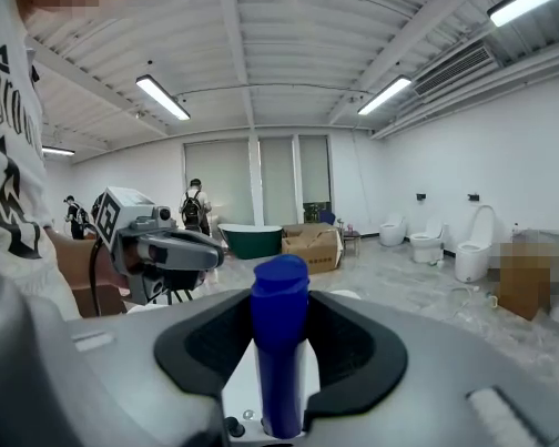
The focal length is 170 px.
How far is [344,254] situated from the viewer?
3.137 meters

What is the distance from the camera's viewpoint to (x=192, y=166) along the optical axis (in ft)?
11.967

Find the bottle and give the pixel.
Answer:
(280, 363)

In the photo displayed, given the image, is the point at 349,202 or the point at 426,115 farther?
the point at 349,202

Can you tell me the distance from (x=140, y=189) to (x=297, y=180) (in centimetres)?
399.5

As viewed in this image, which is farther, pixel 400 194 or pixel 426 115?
pixel 400 194

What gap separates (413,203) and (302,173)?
2636mm

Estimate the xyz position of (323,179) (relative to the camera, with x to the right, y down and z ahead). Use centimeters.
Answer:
(107.3, -108.0, 394.3)

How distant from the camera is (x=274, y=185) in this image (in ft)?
12.730

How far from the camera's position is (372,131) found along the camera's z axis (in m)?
3.560

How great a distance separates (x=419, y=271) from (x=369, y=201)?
87.52 inches

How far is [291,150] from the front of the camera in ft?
12.345

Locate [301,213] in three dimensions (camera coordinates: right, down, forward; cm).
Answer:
(51.4, -23.5, 396.9)

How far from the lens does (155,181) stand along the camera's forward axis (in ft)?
11.625

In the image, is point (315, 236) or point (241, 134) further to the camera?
point (241, 134)

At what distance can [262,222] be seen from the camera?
388.9 centimetres

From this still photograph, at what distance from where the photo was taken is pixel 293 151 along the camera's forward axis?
12.185 ft

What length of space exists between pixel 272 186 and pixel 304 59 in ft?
8.734
